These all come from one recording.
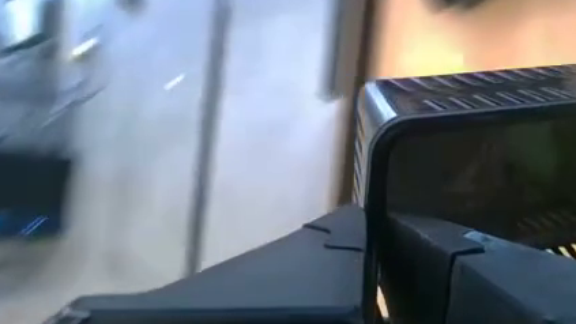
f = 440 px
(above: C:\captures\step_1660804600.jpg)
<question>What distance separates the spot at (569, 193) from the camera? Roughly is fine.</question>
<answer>16 centimetres</answer>
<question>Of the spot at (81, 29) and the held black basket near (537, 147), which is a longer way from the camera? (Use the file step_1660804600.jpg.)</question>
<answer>the spot at (81, 29)</answer>
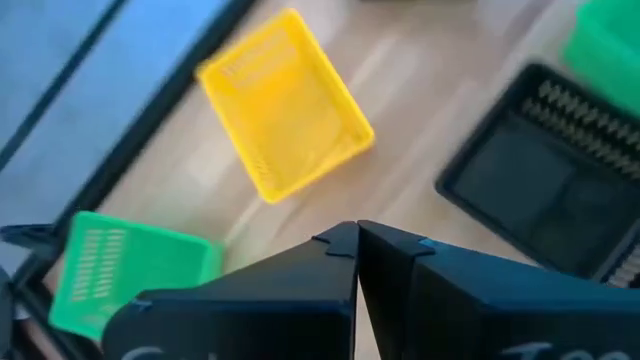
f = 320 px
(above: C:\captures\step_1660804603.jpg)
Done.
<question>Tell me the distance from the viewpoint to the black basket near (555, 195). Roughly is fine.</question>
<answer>27 centimetres</answer>
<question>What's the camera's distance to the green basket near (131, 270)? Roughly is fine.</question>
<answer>36 centimetres</answer>
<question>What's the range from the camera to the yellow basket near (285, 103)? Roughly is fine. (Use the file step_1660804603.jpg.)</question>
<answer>35 centimetres</answer>
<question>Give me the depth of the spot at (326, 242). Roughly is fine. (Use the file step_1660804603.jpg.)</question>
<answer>8 centimetres</answer>
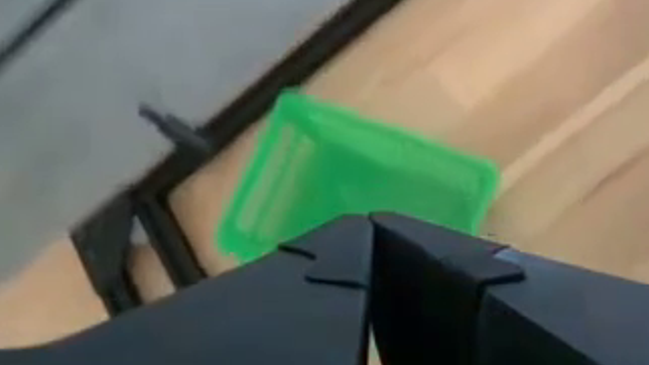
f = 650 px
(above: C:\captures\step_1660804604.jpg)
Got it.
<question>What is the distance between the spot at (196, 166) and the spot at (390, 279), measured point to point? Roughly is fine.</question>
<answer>40 centimetres</answer>
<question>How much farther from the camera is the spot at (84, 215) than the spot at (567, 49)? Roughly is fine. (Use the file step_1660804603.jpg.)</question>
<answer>7 centimetres</answer>
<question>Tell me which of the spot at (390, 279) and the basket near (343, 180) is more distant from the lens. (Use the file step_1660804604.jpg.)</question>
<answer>the basket near (343, 180)</answer>
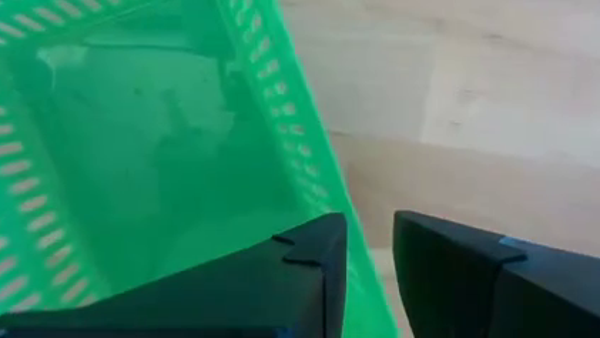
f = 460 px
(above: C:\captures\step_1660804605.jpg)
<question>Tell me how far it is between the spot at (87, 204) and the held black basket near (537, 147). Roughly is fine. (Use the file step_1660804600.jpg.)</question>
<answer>247 centimetres</answer>
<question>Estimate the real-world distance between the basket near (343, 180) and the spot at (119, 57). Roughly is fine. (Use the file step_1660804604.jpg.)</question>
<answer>127 centimetres</answer>
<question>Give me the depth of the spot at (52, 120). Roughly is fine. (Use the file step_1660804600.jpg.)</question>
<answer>262 centimetres</answer>
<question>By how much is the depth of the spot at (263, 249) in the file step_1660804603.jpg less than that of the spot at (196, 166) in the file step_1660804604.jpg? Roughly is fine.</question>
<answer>14 centimetres</answer>
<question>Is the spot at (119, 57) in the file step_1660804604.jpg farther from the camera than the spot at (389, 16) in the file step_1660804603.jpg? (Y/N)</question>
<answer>Y</answer>
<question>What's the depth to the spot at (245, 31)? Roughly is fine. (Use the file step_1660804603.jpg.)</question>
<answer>37 centimetres</answer>
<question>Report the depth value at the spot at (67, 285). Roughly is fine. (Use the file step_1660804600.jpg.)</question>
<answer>242 centimetres</answer>
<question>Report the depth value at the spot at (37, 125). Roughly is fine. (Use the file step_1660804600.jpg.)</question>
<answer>270 centimetres</answer>
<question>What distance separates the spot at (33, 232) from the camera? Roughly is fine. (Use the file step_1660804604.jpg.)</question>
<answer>153 centimetres</answer>
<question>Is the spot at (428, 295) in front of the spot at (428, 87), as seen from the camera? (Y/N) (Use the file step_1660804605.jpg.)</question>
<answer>Y</answer>
